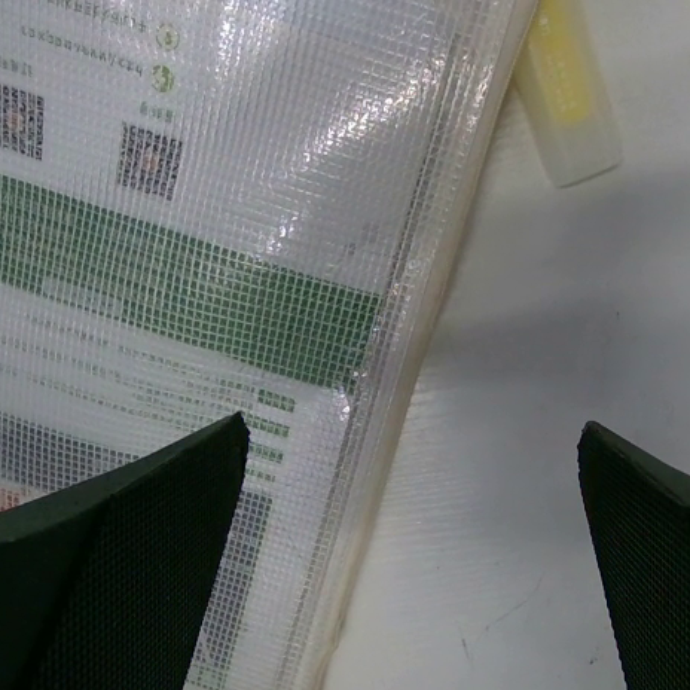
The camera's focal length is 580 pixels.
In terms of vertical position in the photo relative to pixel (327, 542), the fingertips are further up.
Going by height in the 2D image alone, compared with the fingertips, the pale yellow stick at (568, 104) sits higher.
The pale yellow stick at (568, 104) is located 11.0 cm from the end effector's fingertips.
